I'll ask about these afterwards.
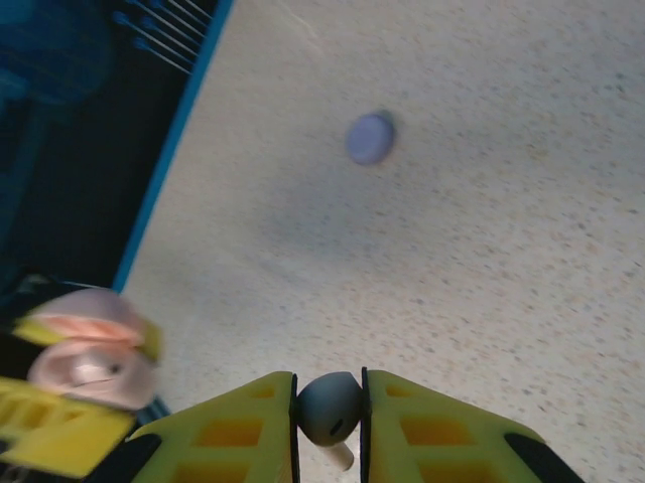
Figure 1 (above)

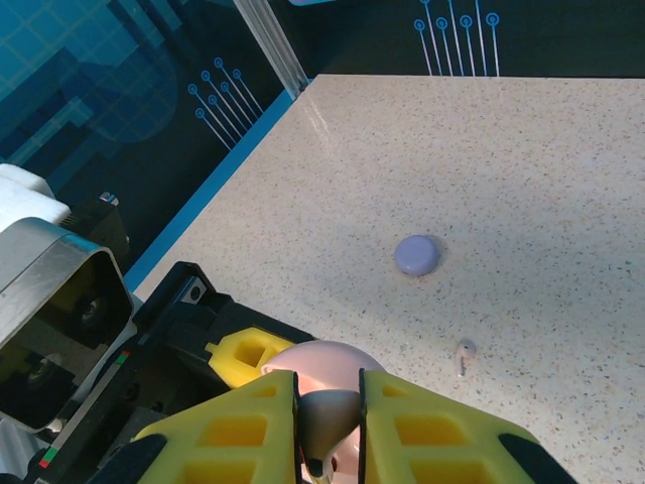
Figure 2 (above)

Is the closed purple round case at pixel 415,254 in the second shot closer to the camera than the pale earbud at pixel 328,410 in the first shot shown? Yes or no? no
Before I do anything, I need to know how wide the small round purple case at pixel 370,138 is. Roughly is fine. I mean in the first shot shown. 2 in
